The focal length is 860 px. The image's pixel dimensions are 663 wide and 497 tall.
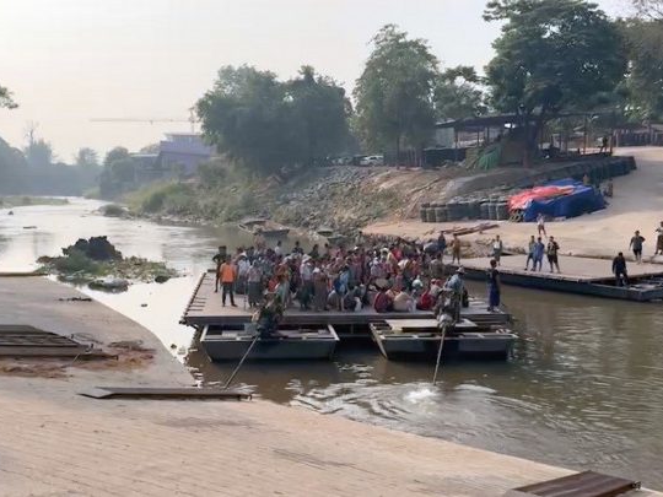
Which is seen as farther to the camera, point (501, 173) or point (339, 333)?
point (501, 173)

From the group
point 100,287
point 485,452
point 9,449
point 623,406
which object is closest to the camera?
point 9,449

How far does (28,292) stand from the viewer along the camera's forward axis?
24.4 m

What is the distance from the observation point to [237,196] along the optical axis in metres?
77.7

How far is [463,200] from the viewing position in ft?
162

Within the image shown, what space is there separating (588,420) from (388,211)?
42636 millimetres

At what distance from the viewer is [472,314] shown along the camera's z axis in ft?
68.7

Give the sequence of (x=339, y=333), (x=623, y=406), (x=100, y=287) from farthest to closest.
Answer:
(x=100, y=287) > (x=339, y=333) > (x=623, y=406)

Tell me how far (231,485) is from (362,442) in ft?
10.2

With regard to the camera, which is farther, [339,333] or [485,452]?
[339,333]

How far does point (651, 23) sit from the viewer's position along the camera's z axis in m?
49.7

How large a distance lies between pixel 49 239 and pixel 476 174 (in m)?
28.4

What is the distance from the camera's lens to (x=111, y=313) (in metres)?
22.0

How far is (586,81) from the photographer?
49.3m

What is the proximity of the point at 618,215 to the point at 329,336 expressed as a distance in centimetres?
2717

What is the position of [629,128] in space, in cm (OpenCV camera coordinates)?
(2524, -1021, 7356)

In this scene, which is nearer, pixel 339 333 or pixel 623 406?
pixel 623 406

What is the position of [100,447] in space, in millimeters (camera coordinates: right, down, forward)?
(-2452, 2108, 8977)

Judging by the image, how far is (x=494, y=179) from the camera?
52028mm

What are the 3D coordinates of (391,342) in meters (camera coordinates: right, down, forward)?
(1.27, 2.01, 18.28)

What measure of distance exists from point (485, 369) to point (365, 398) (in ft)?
11.2

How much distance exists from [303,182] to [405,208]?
22.2m

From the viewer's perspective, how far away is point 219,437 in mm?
10043
